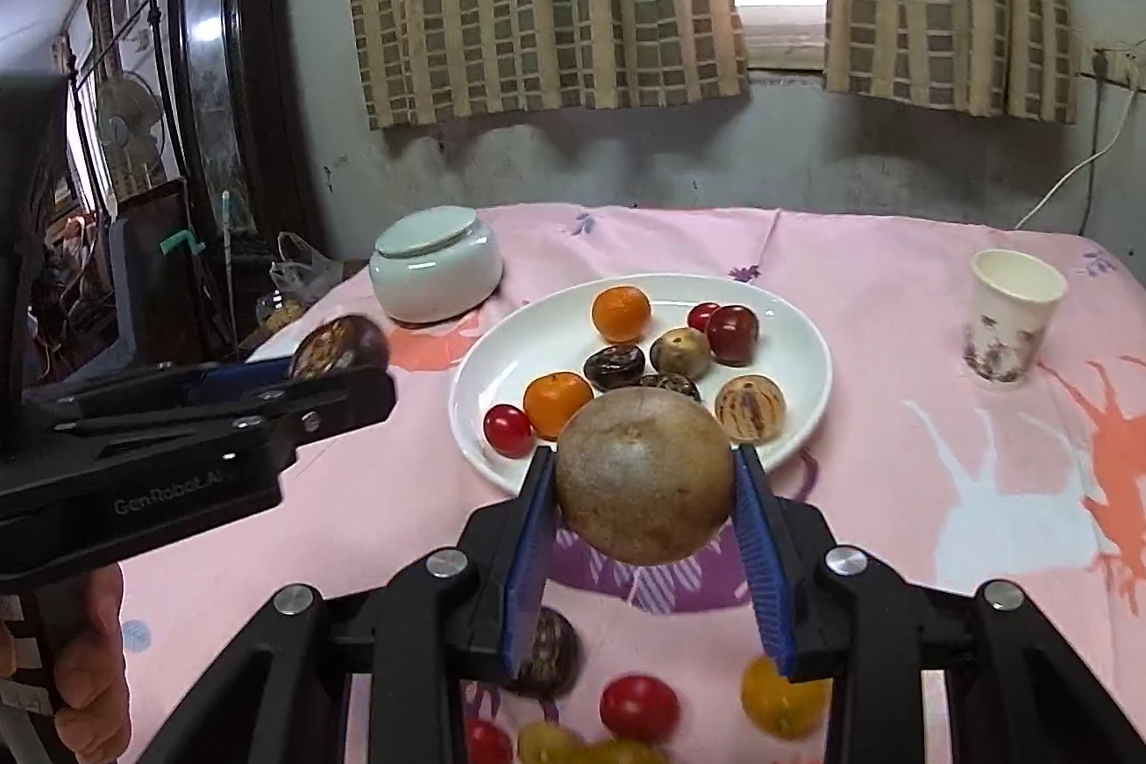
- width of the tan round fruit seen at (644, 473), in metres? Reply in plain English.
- The tan round fruit seen at (644, 473) is approximately 0.037 metres in width.
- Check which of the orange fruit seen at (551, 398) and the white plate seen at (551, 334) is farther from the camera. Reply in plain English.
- Ranking the orange fruit seen at (551, 398) and the white plate seen at (551, 334) by depth, the farther comes out as the white plate.
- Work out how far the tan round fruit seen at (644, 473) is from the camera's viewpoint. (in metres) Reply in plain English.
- The tan round fruit seen at (644, 473) appears at a camera distance of 0.102 metres.
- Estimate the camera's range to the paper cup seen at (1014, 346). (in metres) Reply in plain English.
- The z-distance from the camera to the paper cup seen at (1014, 346) is 0.301 metres.
